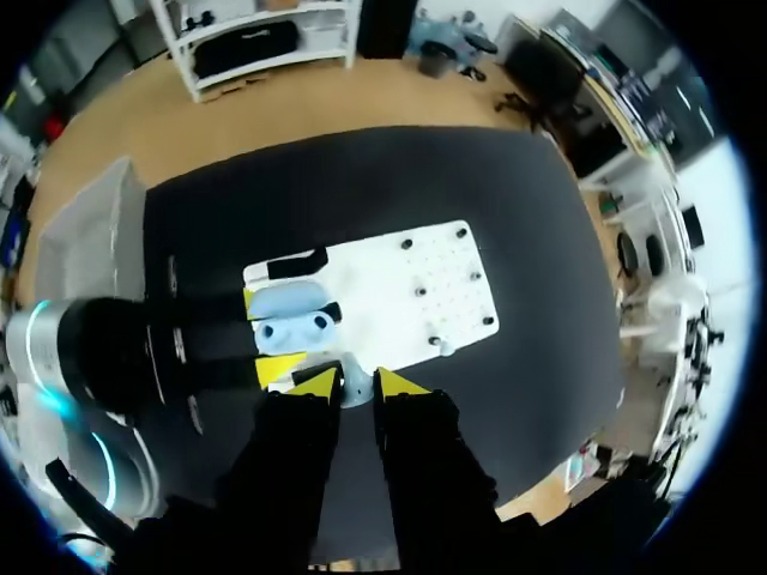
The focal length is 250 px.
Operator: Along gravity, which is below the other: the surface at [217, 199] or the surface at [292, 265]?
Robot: the surface at [217, 199]
